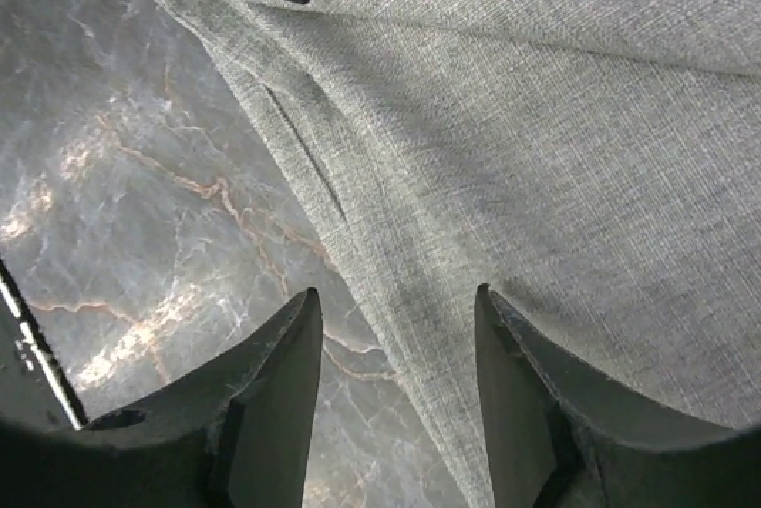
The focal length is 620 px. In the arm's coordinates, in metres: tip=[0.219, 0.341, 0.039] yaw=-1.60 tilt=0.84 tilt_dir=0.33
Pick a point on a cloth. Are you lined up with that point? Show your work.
Cloth: pixel (635, 104)
Where the gripper would land, going straight down: (431, 284)
Offset right in the picture ≈ 0.052 m
Offset up in the picture ≈ 0.048 m
Picture right, in the arm's axes = (cos(yaw), sin(yaw)) = (cos(-1.60), sin(-1.60)) = (-0.029, -1.000)
Picture up, in the arm's axes = (-sin(yaw), cos(yaw)) = (1.000, -0.029)
Move = offset right × picture right + offset up × picture up = 0.052 × (-0.029, -1.000) + 0.048 × (1.000, -0.029) = (0.046, -0.053) m
Goal = tip + move = (0.219, 0.341) + (0.046, -0.053) = (0.265, 0.288) m
Distance to move = √(0.046² + (-0.053)²) = 0.070 m
Lined up (within 0.02 m)? 0.070 ≥ 0.02, so no
